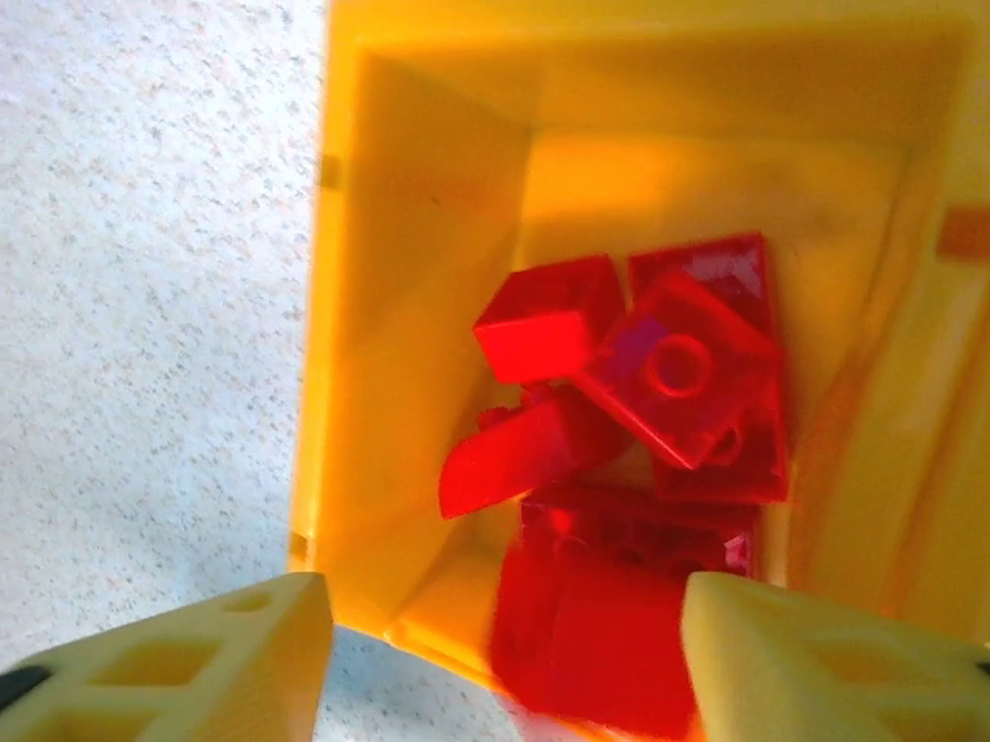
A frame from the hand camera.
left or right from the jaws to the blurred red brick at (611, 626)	right
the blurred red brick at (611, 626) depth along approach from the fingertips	0.8 in
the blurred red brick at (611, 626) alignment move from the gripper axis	right 0.9 in; down 1.2 in
